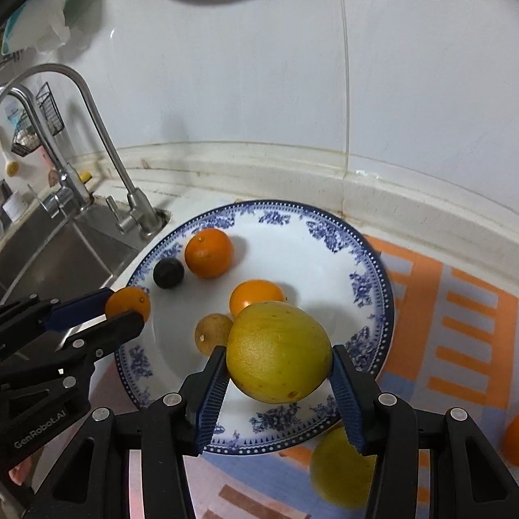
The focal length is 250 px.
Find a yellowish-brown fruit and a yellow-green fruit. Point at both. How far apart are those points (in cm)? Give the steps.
Yellowish-brown fruit: at (212, 329), depth ~ 15.2 cm
Yellow-green fruit: at (278, 349), depth ~ 9.5 cm
Difference across the image ~ 4.1 cm
Depth difference = 15.2 - 9.5 = 5.7 cm
Straight-line distance = sqrt(difference across the image**2 + depth difference**2) = sqrt(4.1**2 + 5.7**2) = 7.0 cm
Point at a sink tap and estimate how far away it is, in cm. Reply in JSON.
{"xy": [144, 215], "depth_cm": 27.0}
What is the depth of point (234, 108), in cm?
20.8
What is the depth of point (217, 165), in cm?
26.7
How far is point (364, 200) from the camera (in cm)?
21.3
